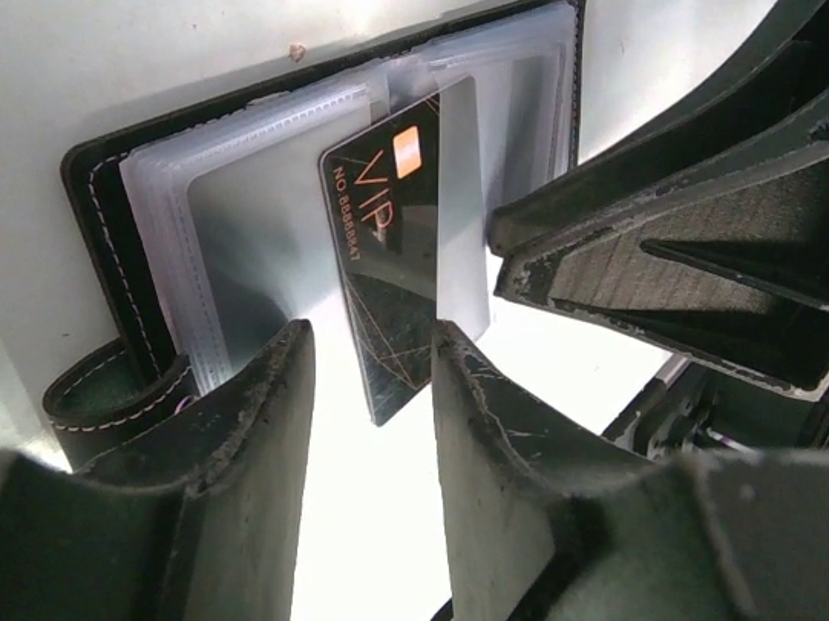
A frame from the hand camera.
In this image, how far are the gripper's fingertips from the black VIP credit card seen at (380, 167)? Report lengths in mm. No need to be exact.
~39 mm
